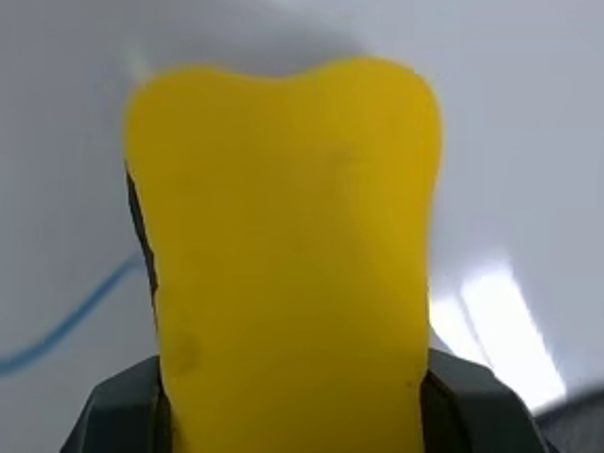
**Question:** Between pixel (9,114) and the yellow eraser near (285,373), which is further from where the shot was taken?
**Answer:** Pixel (9,114)

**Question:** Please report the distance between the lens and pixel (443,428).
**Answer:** 0.079 meters

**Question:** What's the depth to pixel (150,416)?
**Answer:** 0.077 meters

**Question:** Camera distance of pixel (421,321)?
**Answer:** 0.086 meters

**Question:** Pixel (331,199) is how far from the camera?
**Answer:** 0.088 meters

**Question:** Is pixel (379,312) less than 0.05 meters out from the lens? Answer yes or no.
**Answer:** No

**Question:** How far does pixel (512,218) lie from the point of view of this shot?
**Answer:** 0.121 meters

